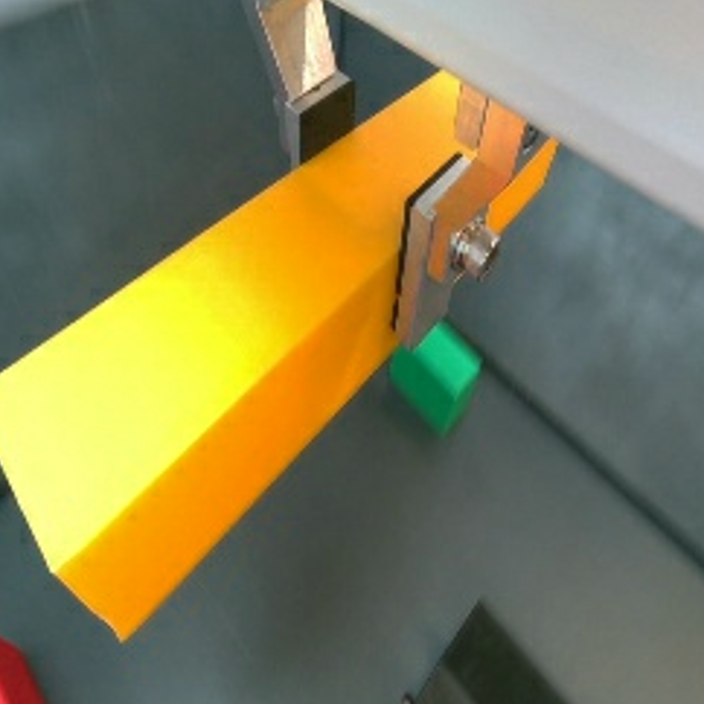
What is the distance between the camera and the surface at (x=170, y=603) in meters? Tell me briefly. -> Along the camera's viewing axis, the surface at (x=170, y=603) is 0.292 metres out.
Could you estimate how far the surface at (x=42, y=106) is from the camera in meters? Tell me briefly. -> From the lens, the surface at (x=42, y=106) is about 0.317 metres away.
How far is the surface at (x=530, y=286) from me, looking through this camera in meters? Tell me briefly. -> The camera is separated from the surface at (x=530, y=286) by 0.386 metres.
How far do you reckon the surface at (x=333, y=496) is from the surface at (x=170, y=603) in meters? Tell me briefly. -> The straight-line distance between the surface at (x=333, y=496) and the surface at (x=170, y=603) is 0.122 metres.
